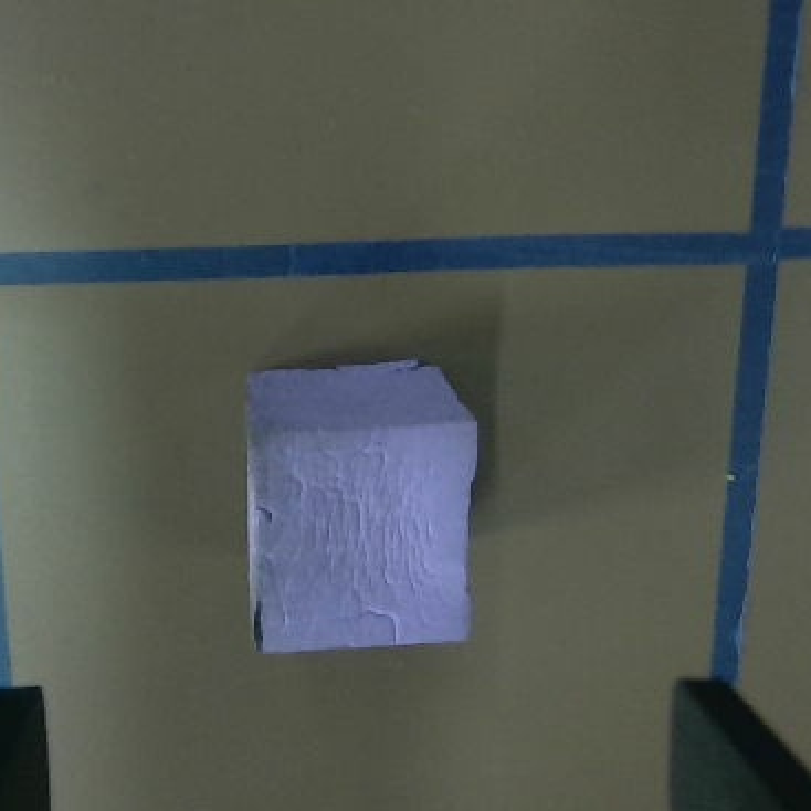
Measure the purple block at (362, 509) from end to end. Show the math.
Physical size: about 8.0 cm
Edge pixels: (362, 365), (362, 646)
Apparent size = 646 - 365 = 281 px
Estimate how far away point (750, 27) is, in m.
0.291
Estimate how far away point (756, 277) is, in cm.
30.7
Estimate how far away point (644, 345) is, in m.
0.311
